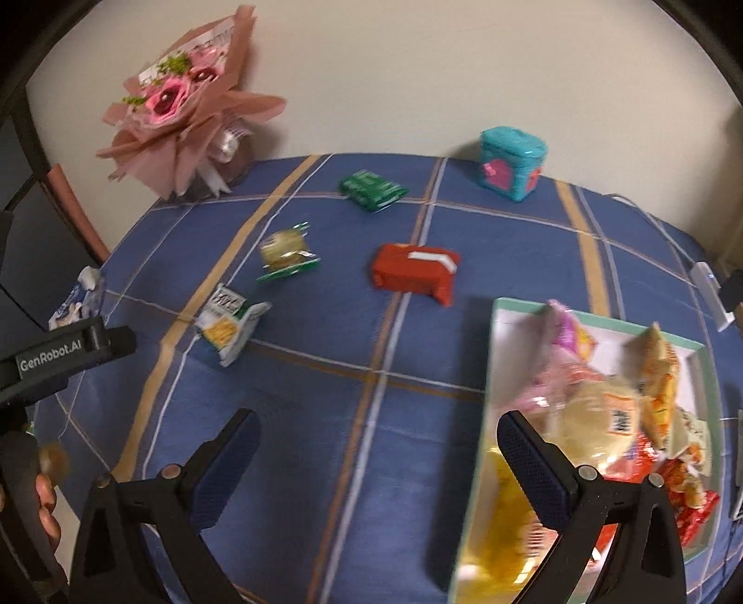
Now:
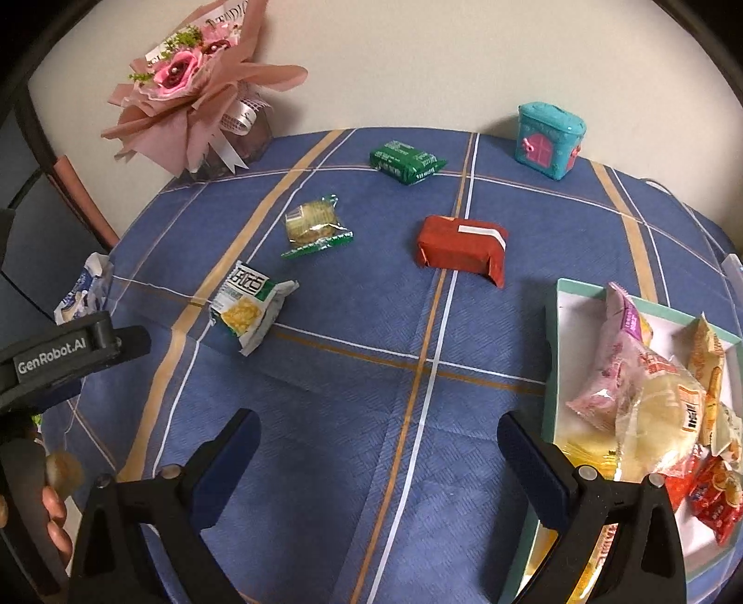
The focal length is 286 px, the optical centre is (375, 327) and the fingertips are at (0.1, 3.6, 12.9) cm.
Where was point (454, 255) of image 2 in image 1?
[405, 279]
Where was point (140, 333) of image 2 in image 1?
[127, 333]
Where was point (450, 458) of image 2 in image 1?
[395, 455]
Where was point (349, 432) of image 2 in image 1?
[310, 432]
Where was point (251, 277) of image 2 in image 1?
[231, 298]
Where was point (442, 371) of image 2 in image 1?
[391, 381]
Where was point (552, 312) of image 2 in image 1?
[491, 328]
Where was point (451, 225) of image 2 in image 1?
[403, 252]
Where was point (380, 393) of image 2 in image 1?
[336, 399]
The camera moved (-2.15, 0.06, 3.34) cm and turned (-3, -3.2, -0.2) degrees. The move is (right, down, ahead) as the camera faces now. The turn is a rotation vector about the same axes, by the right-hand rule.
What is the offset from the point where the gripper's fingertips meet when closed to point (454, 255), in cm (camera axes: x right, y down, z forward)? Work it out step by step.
In image 1: (405, 279)
Lens distortion: too large to triangulate
Depth ≈ 21.4 cm
Right of the camera ≈ 6.2 cm
Down from the camera ≈ -5.6 cm
From the fingertips = (right, down, depth) - fingertips = (6.2, -5.6, 21.4) - (0.1, 3.6, 12.9) = (6.1, -9.2, 8.5) cm
Would the fingertips close on that exact spot? no
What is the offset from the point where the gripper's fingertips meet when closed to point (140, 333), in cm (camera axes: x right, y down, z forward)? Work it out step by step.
In image 1: (127, 333)
Lens distortion: too large to triangulate
Depth ≈ 12.9 cm
Right of the camera ≈ -14.2 cm
Down from the camera ≈ 0.4 cm
From the fingertips = (right, down, depth) - fingertips = (-14.2, 0.4, 12.9) - (0.1, 3.6, 12.9) = (-14.3, -3.2, 0.0) cm
Would the fingertips close on that exact spot? no
